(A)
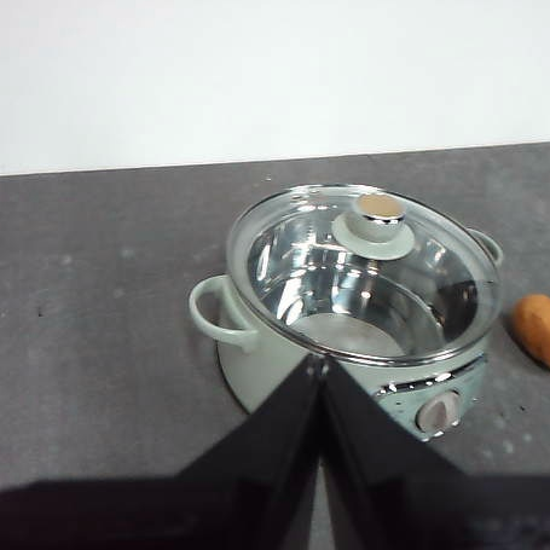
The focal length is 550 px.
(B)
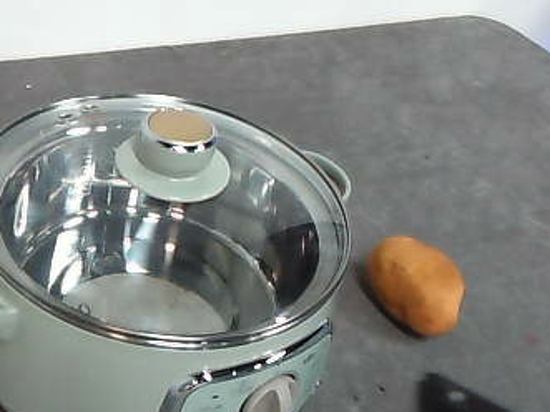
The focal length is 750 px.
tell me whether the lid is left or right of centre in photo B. left
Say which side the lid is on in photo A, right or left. right
